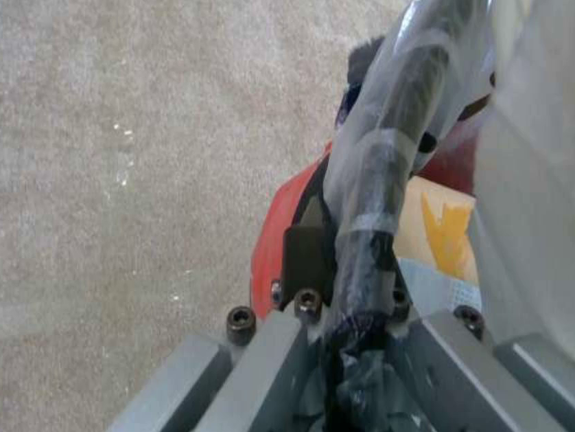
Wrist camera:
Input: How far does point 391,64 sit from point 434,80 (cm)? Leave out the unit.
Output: 1.5
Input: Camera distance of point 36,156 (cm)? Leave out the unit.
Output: 40.5
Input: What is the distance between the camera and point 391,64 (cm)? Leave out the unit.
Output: 11.8
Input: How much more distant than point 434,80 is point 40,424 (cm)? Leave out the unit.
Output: 21.5
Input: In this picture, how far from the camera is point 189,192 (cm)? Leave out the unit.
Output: 46.8
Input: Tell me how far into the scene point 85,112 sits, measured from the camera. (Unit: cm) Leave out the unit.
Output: 44.7
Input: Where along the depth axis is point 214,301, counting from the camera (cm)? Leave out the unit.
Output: 43.1
